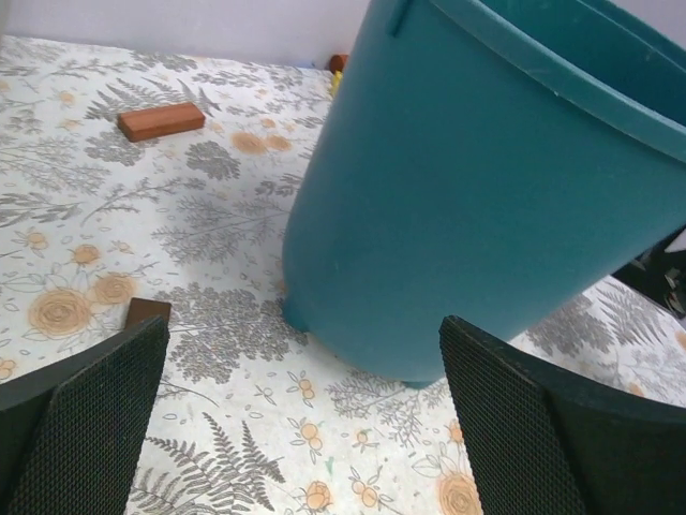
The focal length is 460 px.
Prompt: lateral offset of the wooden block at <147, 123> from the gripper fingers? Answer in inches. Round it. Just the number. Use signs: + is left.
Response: 7

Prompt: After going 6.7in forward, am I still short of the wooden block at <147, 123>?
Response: Yes.

